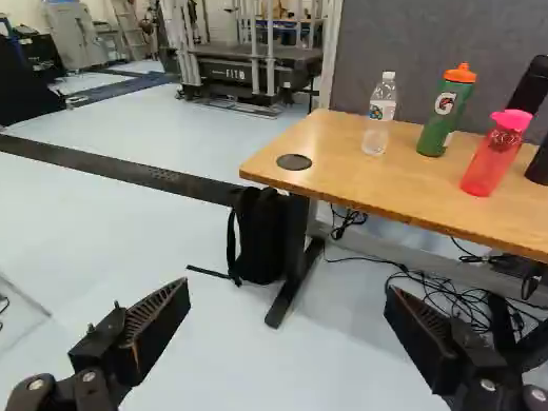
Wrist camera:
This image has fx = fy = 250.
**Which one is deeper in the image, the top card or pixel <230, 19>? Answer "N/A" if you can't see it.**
N/A

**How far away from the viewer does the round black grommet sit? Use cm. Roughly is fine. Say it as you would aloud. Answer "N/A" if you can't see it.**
Sixty-six centimetres

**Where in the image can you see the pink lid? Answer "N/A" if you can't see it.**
<513, 119>

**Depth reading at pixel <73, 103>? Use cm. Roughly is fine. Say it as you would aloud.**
Three hundred forty-seven centimetres

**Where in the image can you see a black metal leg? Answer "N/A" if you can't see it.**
<296, 277>

